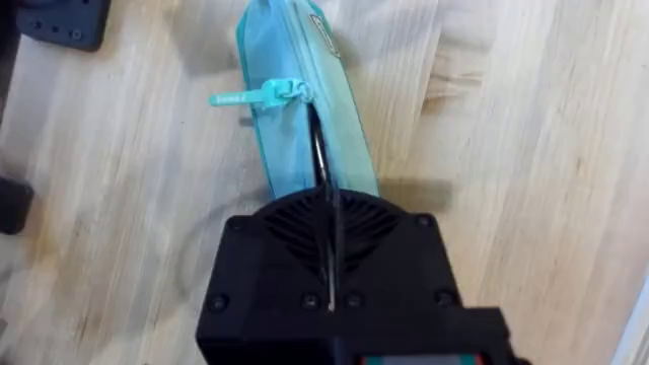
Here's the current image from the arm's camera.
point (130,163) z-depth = 331mm
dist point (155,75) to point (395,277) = 293mm
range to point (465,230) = 330mm
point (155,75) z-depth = 331mm
